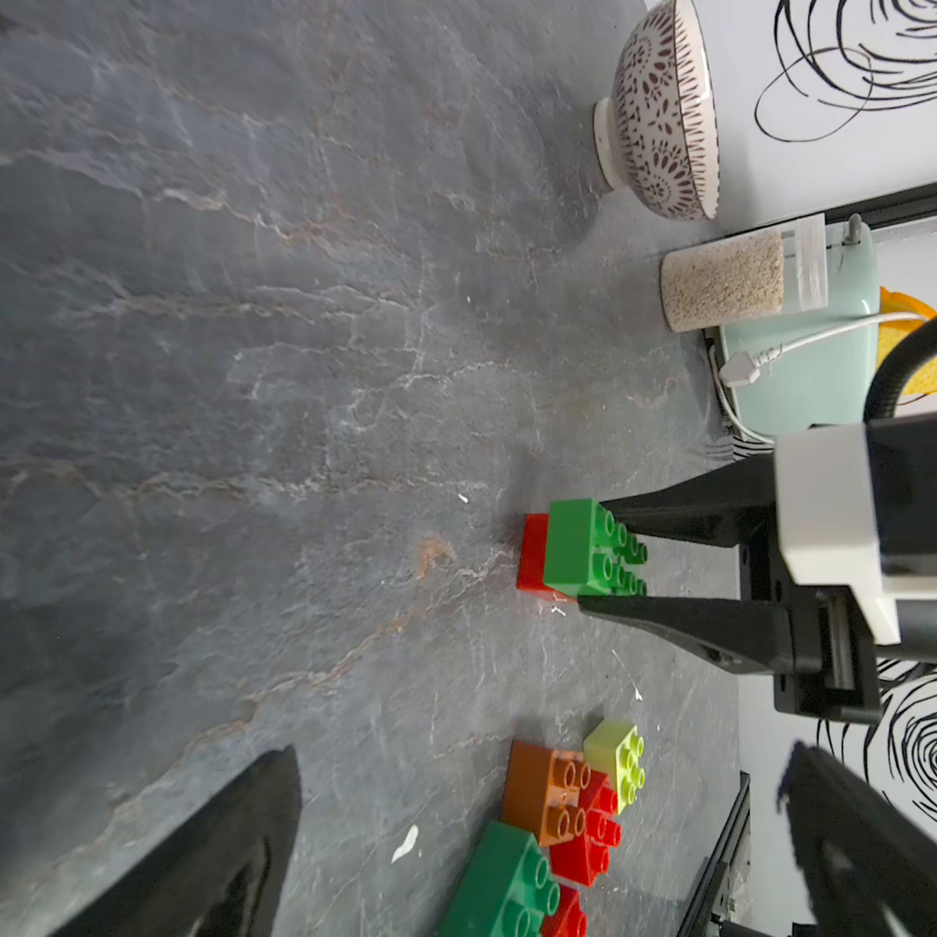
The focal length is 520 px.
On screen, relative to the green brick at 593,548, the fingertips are lower.
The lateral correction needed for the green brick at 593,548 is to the right.
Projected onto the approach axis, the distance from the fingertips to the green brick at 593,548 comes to 10.6 cm.
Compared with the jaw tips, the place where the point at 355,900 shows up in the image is lower.
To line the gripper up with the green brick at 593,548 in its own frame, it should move 2.1 cm right and 2.7 cm down.
